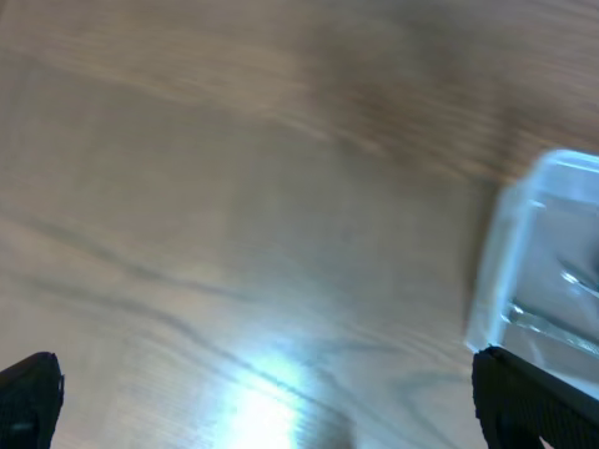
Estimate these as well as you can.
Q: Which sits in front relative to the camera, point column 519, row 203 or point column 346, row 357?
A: Point column 519, row 203.
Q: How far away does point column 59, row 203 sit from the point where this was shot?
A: 17.9 inches, roughly.
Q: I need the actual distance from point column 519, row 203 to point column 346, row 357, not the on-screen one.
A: About 8.3 inches, straight-line.
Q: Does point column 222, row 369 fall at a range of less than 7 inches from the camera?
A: no
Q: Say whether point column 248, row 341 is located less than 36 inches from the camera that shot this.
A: yes
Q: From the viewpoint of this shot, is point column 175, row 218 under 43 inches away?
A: yes
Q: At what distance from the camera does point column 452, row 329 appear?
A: I'd estimate 15.8 inches.
